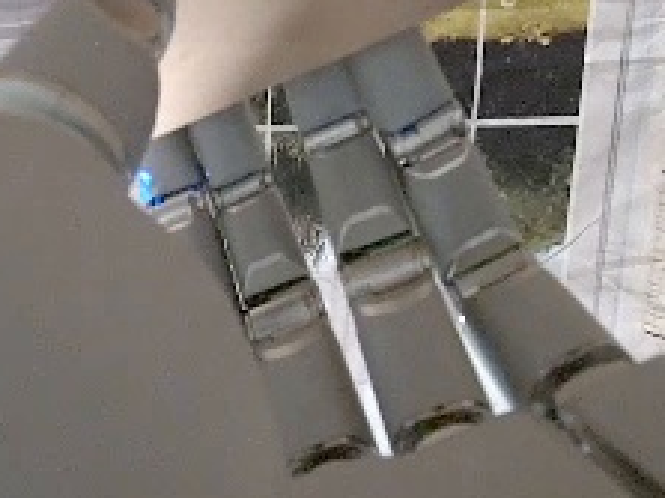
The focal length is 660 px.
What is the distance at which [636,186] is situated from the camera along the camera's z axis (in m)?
0.532

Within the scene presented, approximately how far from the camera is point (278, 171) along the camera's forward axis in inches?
25.73

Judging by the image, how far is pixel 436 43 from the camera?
1.927ft

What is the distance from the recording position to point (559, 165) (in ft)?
1.814

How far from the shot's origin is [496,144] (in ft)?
1.873

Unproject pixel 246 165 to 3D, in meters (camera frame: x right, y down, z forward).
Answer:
(-0.019, -0.016, 0.141)

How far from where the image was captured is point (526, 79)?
0.561 meters

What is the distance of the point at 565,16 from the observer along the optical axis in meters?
0.550

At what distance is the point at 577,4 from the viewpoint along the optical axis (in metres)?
0.546

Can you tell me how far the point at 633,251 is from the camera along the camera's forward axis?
53.2cm

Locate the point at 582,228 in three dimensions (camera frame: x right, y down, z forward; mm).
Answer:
(181, -11, 545)
